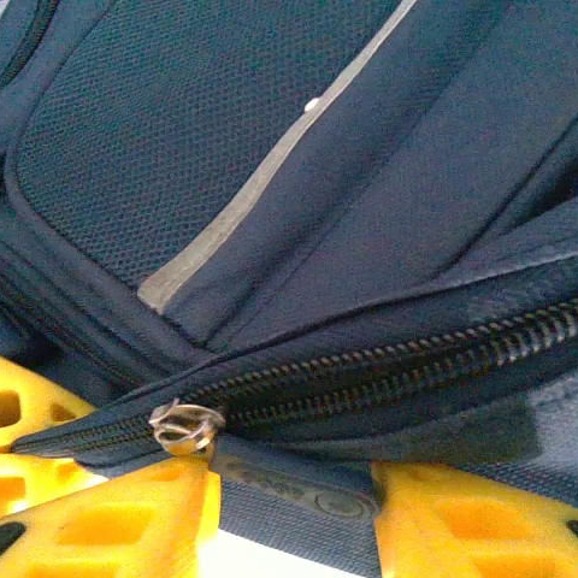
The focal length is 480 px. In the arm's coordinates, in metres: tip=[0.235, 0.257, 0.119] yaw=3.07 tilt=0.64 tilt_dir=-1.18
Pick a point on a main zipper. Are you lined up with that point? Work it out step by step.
Main zipper: at (363, 379)
Going straight down, the gripper lands at: (298, 473)
Error right in the picture ≈ 0.016 m
Error up in the picture ≈ 0.019 m
Picture right, in the arm's axes = (cos(yaw), sin(yaw)) = (cos(3.07), sin(3.07)) = (-0.997, 0.072)
Picture up, in the arm's axes = (-sin(yaw), cos(yaw)) = (-0.072, -0.997)
Move = error right × picture right + error up × picture up = 0.016 × (-0.997, 0.072) + 0.019 × (-0.072, -0.997) = (-0.017, -0.018) m
New position = tip + move = (0.235, 0.257) + (-0.017, -0.018) = (0.218, 0.239) m
Distance to move = √((-0.017)² + (-0.018)²) = 0.025 m
Lined up (within 0.02 m)? 0.025 ≥ 0.02, so no
